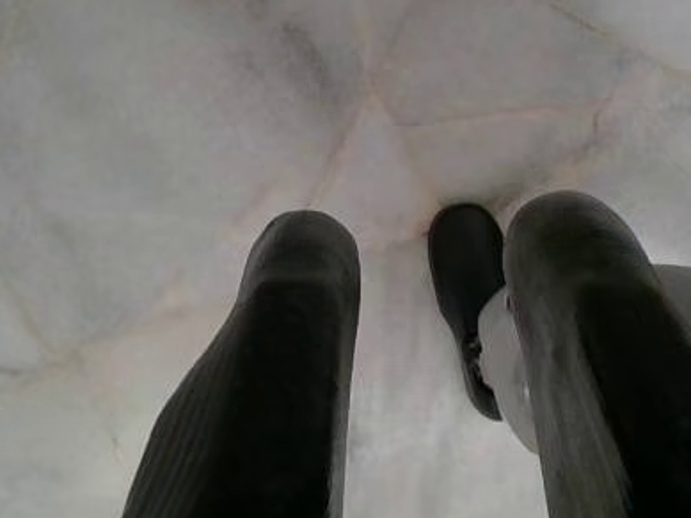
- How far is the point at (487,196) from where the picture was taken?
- about 62.4 centimetres
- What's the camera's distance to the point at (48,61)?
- about 62.4 centimetres
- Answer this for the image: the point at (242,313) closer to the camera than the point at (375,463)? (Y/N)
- Y
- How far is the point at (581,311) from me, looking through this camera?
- about 7.2 centimetres
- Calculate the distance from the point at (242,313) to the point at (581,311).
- about 3.5 centimetres
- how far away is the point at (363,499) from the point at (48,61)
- about 48.4 centimetres
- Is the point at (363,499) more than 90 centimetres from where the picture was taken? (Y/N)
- N
